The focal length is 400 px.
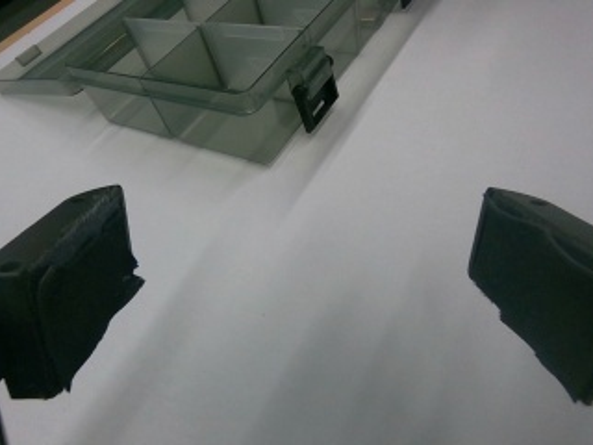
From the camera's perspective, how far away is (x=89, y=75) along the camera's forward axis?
203 mm

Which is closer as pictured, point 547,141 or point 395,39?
point 547,141

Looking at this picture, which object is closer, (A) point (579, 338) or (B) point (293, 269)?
(A) point (579, 338)

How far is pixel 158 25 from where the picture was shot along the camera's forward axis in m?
0.222

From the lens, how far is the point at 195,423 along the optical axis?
0.124 m

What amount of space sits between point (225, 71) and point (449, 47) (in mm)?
122

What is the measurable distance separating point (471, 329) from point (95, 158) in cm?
20.8

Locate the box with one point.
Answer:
(204, 76)

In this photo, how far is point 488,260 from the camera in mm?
89

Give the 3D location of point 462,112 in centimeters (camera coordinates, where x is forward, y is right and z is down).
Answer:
(18.7, 7.5, -5.0)

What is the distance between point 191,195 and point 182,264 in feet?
0.128

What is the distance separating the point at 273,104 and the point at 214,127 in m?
0.032

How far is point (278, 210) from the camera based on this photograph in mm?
173

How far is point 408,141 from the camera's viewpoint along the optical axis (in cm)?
18.3

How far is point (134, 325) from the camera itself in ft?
0.496

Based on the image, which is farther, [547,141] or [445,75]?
[445,75]

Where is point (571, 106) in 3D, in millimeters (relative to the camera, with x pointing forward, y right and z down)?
(177, 116, -49)

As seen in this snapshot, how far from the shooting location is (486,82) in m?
0.197
